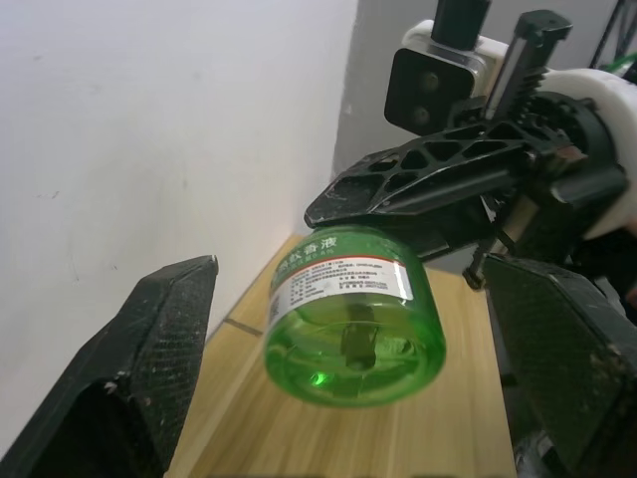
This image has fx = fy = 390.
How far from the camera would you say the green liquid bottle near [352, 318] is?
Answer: 9.7 centimeters.
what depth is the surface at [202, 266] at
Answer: 9.1 centimeters.
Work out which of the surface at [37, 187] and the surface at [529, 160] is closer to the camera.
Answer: The surface at [529, 160].
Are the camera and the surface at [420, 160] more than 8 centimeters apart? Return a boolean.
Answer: True
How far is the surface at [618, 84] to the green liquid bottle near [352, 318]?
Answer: 11.7 centimeters.
